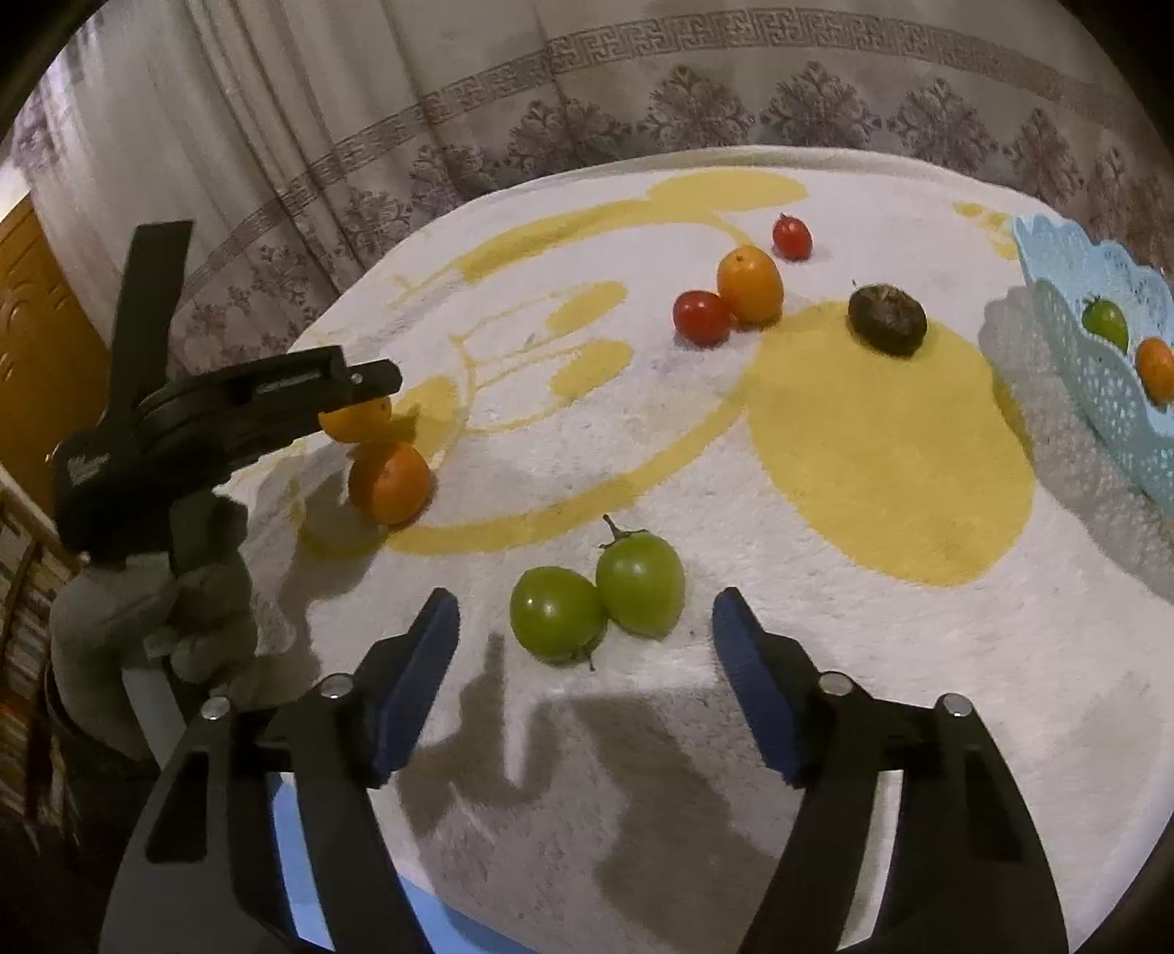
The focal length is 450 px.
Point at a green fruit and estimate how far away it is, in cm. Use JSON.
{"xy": [637, 571], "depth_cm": 12.8}
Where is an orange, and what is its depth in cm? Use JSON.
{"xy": [748, 273], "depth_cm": 18.6}
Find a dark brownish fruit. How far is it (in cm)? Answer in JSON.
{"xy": [886, 316], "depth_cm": 16.3}
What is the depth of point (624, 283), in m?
0.267
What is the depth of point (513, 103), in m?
0.425
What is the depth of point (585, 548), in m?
0.165
